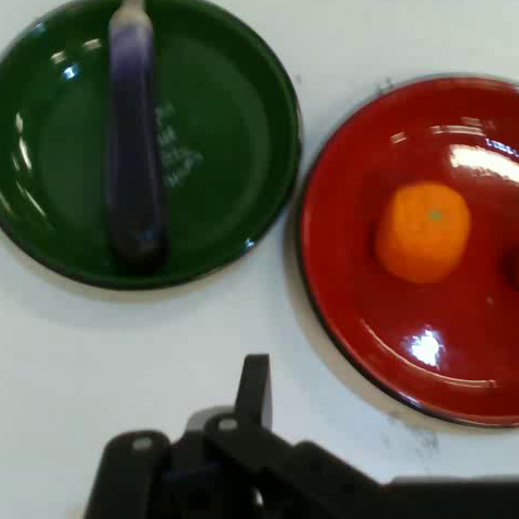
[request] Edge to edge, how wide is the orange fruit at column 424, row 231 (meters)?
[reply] roughly 0.057 m
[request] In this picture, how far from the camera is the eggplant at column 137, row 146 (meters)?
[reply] roughly 0.436 m
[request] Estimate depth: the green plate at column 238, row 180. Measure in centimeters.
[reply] roughly 47.1 cm
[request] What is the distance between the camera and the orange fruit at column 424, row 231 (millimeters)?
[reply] roughly 420 mm
